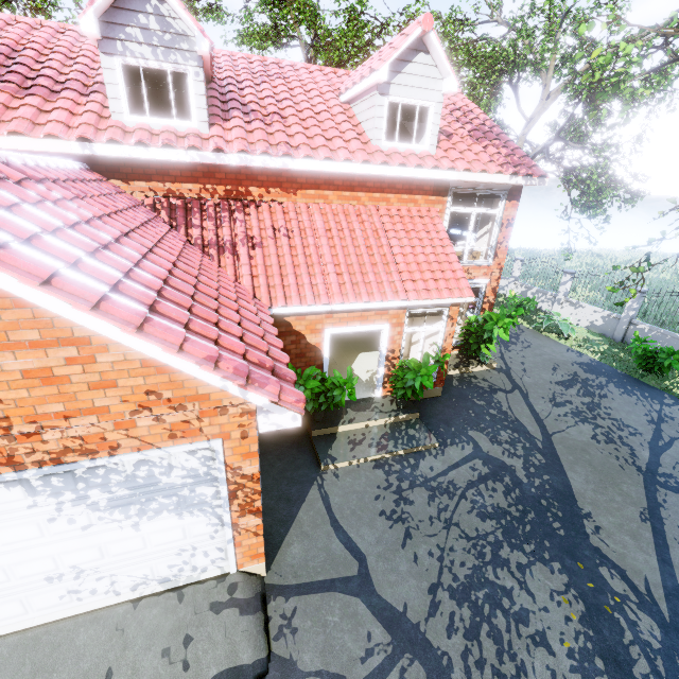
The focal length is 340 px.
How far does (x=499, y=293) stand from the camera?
70.8 feet

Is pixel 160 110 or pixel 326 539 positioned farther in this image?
pixel 160 110

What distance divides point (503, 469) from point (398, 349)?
3.80 meters

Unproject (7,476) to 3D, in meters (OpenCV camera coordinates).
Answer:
(-3.45, 1.43, 3.53)

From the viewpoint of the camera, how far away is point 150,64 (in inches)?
277

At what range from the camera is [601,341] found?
50.3ft

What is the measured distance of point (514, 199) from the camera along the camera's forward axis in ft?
36.1

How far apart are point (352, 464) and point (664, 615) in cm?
554

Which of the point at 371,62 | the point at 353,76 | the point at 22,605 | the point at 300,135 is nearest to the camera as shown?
the point at 22,605

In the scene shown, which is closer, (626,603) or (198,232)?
(626,603)

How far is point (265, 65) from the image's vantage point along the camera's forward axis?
36.5 ft

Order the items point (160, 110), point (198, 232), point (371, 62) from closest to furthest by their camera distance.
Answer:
point (198, 232)
point (371, 62)
point (160, 110)

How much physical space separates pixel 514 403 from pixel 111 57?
13030 millimetres

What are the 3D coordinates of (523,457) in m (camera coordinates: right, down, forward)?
(4.49, 2.88, 8.27)

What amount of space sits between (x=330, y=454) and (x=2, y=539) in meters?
5.39

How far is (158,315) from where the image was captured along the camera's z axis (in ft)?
12.1

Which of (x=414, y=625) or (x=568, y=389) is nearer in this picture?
(x=414, y=625)

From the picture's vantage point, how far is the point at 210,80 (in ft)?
29.3

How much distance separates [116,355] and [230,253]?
192 inches

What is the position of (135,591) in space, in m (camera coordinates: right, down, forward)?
(-2.93, 3.62, 4.88)

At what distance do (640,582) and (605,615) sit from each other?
1082mm

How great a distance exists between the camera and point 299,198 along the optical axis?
8.98 m

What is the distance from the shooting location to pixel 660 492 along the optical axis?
748 centimetres
